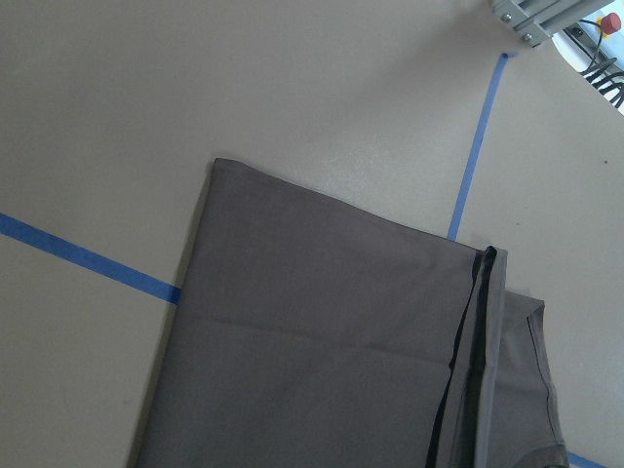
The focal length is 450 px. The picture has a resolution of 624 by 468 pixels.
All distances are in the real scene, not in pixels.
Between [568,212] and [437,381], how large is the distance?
0.817ft

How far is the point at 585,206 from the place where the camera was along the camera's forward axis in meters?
0.497

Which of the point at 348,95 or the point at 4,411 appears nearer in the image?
the point at 4,411

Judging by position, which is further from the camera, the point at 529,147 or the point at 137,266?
the point at 529,147

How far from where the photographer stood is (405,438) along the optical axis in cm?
35.0

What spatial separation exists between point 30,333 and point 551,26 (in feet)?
1.651

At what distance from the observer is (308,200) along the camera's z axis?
0.335 m

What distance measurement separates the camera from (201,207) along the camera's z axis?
300mm

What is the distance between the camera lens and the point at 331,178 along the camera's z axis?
13.75 inches

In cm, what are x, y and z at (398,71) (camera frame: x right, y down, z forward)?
(7.4, -14.3, 39.3)

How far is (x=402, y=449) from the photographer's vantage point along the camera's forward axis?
34.8 centimetres

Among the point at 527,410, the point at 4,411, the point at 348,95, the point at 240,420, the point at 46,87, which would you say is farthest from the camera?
the point at 527,410

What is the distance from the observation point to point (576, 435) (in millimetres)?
445

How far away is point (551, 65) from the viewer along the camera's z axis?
49.7 centimetres

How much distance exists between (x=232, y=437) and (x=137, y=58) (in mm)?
252

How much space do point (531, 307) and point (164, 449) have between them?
34.7 centimetres

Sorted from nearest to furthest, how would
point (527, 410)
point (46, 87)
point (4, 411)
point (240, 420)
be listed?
point (4, 411)
point (46, 87)
point (240, 420)
point (527, 410)

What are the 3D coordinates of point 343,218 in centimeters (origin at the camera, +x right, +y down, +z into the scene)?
(2.4, -1.4, 34.8)

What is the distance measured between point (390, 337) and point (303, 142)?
0.165 m

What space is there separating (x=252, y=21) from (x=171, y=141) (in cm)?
11.4

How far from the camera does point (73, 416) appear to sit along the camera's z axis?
253 millimetres

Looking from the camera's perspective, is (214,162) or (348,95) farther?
(348,95)

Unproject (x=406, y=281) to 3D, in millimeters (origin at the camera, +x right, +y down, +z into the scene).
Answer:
(76, 36, 370)
